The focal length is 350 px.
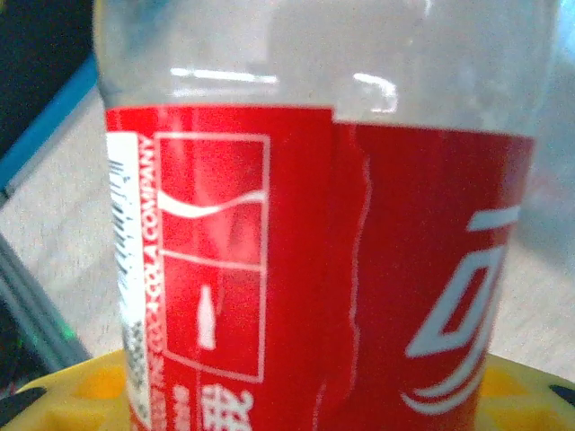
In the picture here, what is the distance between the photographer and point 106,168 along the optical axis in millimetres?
512

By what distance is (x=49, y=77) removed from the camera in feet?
1.940

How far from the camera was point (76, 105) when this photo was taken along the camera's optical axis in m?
0.597

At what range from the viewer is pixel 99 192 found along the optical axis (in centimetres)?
50.0

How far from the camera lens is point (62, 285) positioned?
46.6 centimetres

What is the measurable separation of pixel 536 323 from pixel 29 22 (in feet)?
2.504

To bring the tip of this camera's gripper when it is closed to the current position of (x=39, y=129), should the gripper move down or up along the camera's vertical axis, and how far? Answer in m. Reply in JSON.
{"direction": "up", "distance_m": 0.194}

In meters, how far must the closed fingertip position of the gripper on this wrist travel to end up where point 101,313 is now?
0.423

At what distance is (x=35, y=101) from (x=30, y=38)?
0.334 feet

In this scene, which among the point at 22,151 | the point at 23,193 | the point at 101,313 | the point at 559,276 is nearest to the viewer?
the point at 559,276

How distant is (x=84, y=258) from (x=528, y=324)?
51.6 cm

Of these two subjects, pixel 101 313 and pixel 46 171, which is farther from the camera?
pixel 46 171

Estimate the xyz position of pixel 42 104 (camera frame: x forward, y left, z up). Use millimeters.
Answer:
(606, 429, 200)

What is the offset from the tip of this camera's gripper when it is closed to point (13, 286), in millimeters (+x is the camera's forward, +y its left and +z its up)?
(403, 393, -62)

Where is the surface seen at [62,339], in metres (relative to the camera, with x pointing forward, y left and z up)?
(0.443, 0.288, -0.154)

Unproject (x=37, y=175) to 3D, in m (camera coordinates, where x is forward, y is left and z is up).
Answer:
(0.551, 0.398, 0.069)

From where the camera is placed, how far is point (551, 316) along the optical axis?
11.96 inches

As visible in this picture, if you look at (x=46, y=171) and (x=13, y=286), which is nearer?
(x=13, y=286)

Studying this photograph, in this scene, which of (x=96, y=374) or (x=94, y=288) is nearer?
(x=96, y=374)

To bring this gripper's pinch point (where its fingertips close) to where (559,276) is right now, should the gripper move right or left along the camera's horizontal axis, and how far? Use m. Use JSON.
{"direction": "right", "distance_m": 0.241}

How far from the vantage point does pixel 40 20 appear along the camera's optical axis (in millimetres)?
542

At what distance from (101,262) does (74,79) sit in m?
0.373

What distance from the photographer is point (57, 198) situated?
52.0 centimetres

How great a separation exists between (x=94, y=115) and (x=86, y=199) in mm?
149

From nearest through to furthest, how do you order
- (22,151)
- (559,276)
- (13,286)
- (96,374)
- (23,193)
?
1. (96,374)
2. (559,276)
3. (13,286)
4. (23,193)
5. (22,151)

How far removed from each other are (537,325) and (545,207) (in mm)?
103

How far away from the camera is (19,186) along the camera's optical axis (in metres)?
0.560
